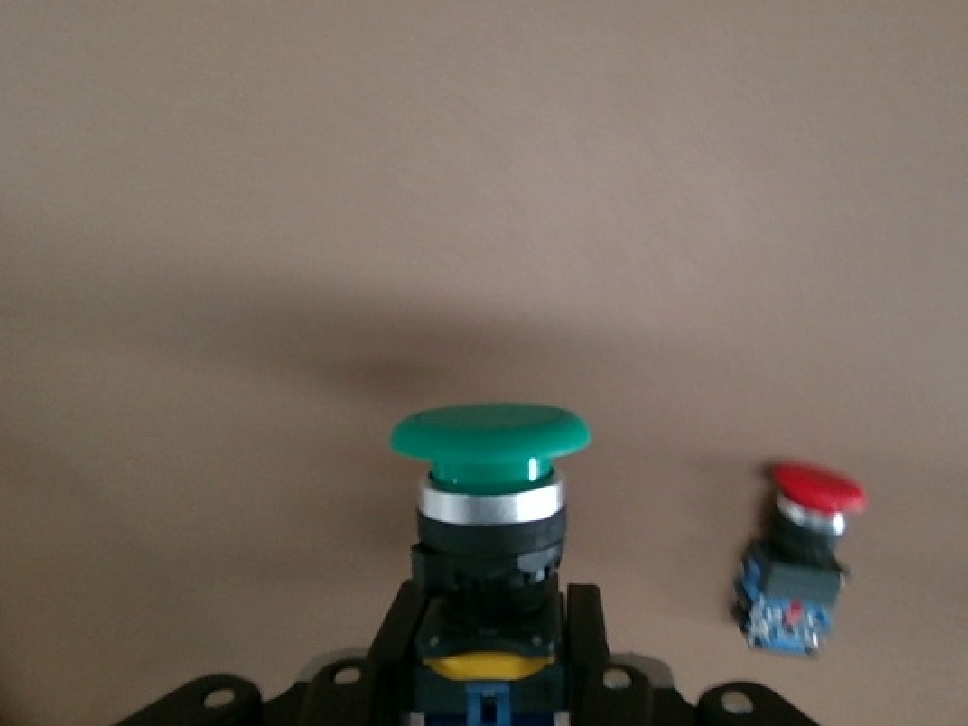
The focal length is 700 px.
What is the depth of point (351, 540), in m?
0.31
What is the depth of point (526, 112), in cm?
28.3
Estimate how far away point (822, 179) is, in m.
0.29
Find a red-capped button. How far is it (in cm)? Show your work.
Pixel: (802, 553)
Endpoints: (768, 649), (823, 467)
Apparent span = sqrt((823 - 768)**2 + (649 - 467)**2) = 190 px
Real span ~ 8.2 cm
Distance = focal length * real span / apparent span = 700 * 8.2 / 190 = 30.2 cm
